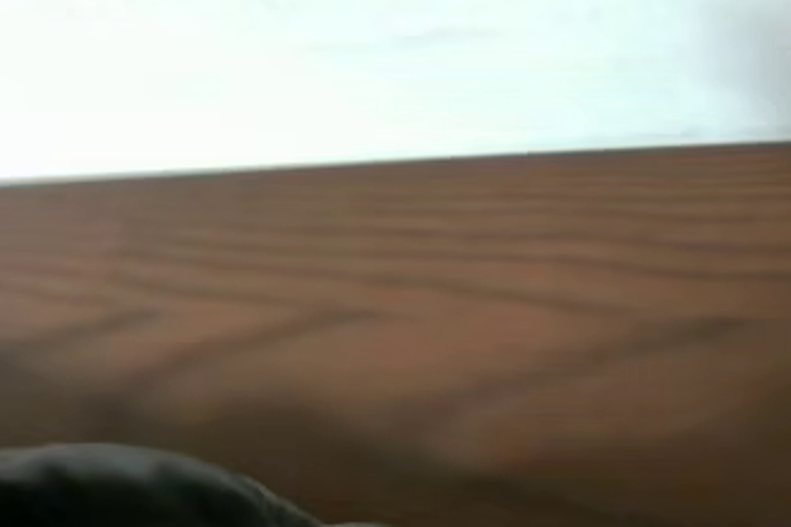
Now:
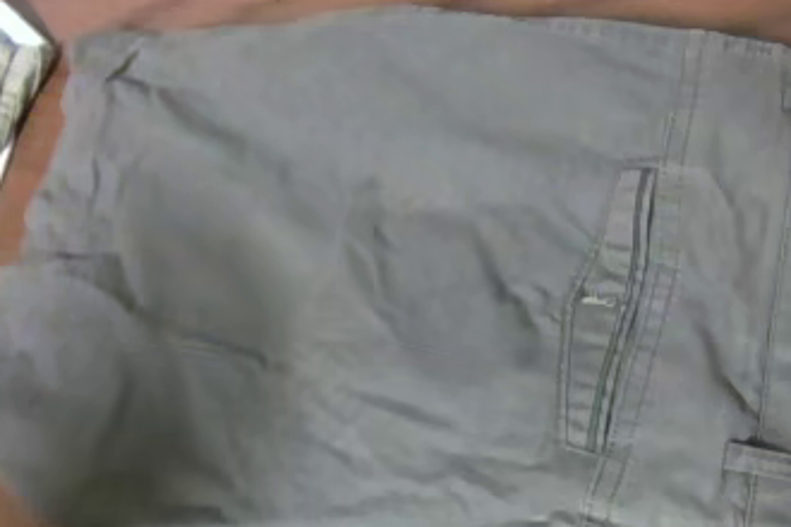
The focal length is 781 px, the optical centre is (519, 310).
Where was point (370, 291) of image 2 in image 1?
out of view
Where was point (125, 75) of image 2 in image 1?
out of view
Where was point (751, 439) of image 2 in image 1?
out of view
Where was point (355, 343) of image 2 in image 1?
out of view
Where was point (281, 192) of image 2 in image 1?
out of view
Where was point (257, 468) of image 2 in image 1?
out of view
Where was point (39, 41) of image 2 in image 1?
out of view
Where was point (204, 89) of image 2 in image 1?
out of view
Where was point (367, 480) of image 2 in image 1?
out of view
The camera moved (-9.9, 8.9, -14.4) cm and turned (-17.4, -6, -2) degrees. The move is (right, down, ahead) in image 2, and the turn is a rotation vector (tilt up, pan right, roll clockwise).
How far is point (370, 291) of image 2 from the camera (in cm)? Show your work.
In image 1: out of view, so can't triangulate
Estimated depth ≈ 40.5 cm
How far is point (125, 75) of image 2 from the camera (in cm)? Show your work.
In image 1: out of view, so can't triangulate
Estimated depth ≈ 52.1 cm
